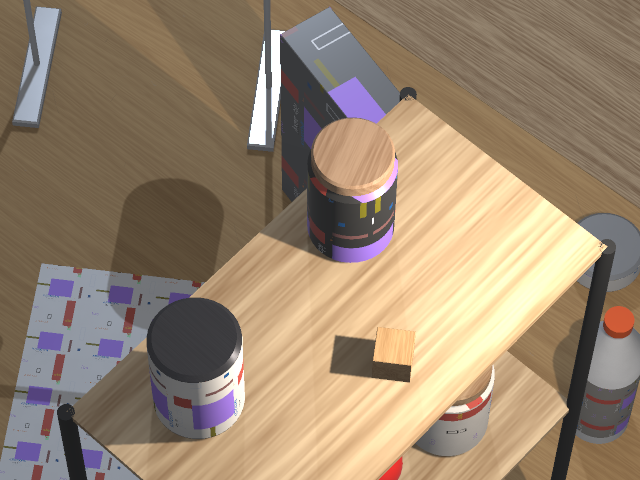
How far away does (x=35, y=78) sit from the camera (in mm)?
2929

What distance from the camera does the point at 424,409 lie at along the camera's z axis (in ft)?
6.77

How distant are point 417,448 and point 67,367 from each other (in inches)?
20.91

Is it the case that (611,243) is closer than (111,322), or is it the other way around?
(611,243)

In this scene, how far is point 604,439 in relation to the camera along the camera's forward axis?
106.73 inches

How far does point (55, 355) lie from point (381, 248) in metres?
0.74

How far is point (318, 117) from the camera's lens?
262.9 cm

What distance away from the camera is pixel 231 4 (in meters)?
3.00

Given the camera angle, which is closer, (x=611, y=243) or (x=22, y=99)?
(x=611, y=243)

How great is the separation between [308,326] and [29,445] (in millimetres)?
700

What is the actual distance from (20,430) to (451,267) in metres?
0.76

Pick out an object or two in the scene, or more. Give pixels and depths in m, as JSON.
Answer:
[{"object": "can", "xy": [196, 367], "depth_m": 1.957}, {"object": "bottle", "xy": [611, 379], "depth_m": 2.586}]

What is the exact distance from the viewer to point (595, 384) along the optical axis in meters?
2.61

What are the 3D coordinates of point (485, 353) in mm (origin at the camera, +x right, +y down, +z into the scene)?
(135, 93, 2088)

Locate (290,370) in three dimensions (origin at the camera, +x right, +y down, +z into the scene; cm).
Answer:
(-2.4, 10.6, 207.9)

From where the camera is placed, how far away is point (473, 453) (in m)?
2.38

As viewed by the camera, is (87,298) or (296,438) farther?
(87,298)

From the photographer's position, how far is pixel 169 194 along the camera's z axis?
9.410 ft
